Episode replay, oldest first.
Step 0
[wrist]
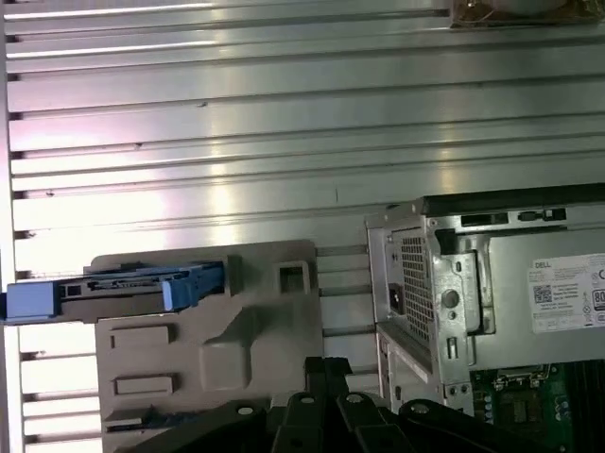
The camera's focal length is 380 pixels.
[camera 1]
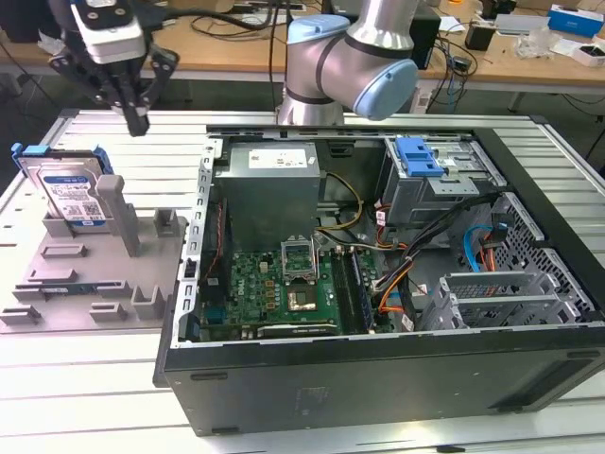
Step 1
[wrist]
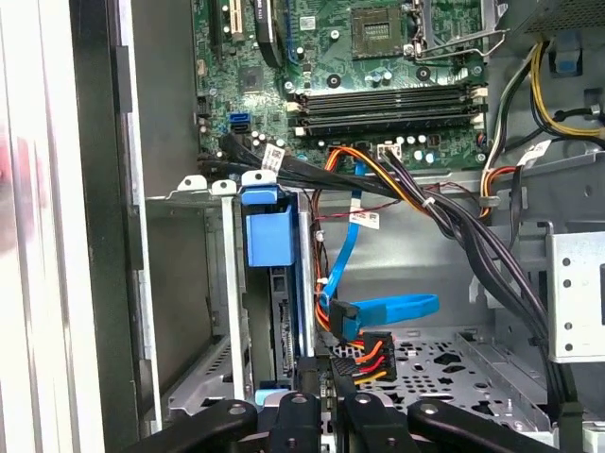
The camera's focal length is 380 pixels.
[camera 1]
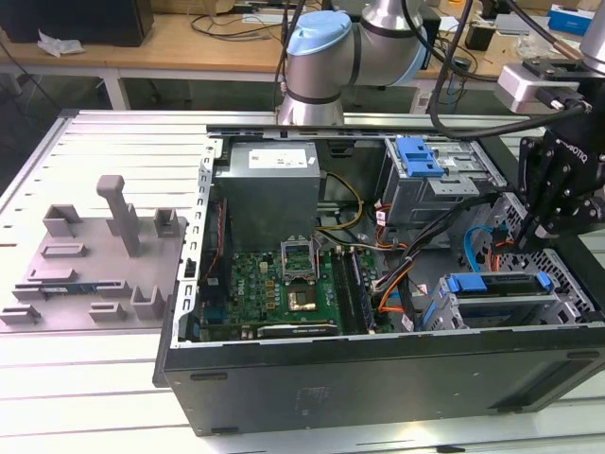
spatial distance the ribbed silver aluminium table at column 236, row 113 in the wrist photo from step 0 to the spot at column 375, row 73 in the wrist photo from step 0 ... 5.8 inches.
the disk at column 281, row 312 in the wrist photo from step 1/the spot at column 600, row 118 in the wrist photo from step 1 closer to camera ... The disk at column 281, row 312 in the wrist photo from step 1.
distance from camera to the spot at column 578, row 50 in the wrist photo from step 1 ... 12.2 inches.
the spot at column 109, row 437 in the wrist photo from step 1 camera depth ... 7.1 inches.
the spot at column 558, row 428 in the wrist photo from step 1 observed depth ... 6.8 inches.
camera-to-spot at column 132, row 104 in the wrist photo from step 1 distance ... 7.0 inches.
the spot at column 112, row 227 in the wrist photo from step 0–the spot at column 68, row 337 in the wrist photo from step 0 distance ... 4.6 inches.
